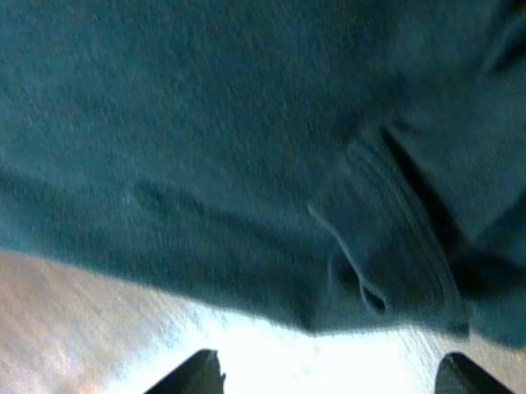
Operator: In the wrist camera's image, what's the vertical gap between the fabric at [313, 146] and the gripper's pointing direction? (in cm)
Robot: I'd say 2.3 cm up.
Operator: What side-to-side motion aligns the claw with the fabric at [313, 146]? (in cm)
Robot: Just about 0.7 cm to the left.
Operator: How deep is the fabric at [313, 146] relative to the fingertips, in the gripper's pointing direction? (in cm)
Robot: 9.4 cm from the fingertips.
